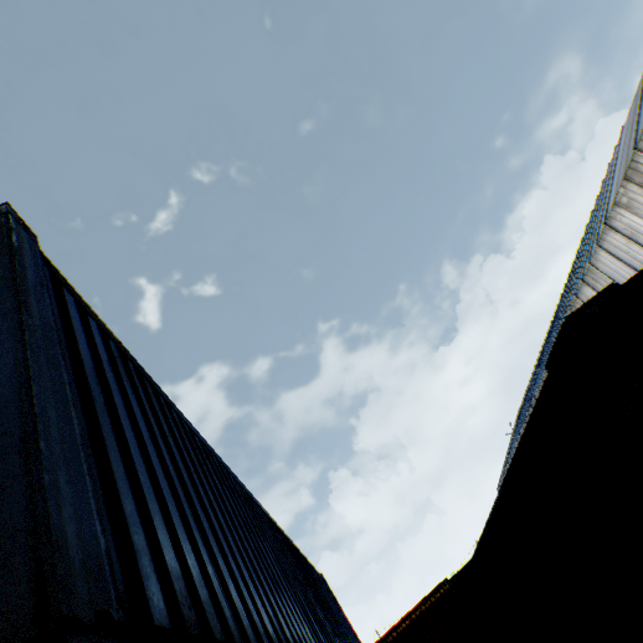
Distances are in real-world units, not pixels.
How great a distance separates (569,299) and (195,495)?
111 feet

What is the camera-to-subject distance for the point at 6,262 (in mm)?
2217

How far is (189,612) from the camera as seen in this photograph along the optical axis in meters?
1.79

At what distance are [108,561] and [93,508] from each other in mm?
200

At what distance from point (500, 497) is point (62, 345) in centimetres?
270

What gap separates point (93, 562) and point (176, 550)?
41.6 inches

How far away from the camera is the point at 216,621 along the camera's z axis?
203 centimetres

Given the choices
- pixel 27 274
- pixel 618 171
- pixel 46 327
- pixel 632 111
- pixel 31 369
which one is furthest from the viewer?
pixel 632 111

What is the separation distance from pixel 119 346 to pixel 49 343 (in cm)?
178

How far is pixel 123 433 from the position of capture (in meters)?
2.41

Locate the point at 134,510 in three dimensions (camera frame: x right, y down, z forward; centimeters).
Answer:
(-88, 89, 189)

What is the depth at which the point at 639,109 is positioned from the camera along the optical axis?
21.8 meters

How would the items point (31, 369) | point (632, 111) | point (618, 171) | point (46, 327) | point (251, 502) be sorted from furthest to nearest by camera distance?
point (632, 111) > point (618, 171) > point (251, 502) > point (46, 327) > point (31, 369)

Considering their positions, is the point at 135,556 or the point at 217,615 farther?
the point at 217,615

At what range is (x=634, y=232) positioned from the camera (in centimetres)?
2083

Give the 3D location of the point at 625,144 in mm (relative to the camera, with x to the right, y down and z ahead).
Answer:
(18737, -10880, 24063)

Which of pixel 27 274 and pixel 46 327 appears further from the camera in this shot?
pixel 27 274

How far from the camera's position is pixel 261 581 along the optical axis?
3583mm

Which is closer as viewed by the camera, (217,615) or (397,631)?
(217,615)

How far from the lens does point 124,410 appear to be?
2693 mm

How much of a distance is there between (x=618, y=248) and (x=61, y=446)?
2767 centimetres

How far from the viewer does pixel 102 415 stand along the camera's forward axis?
2236 mm

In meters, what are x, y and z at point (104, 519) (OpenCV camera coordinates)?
(-0.85, 0.78, 1.57)
